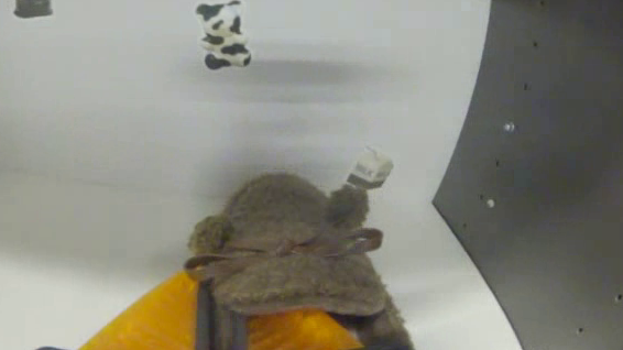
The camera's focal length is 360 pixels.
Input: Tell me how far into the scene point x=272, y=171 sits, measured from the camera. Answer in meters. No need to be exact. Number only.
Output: 0.28
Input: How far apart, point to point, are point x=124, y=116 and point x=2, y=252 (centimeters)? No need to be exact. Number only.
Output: 15
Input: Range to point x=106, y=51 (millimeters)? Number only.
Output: 195
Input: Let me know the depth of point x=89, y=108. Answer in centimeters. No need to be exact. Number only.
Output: 22
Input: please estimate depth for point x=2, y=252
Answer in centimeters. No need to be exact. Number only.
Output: 16
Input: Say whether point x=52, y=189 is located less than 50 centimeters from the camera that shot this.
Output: Yes
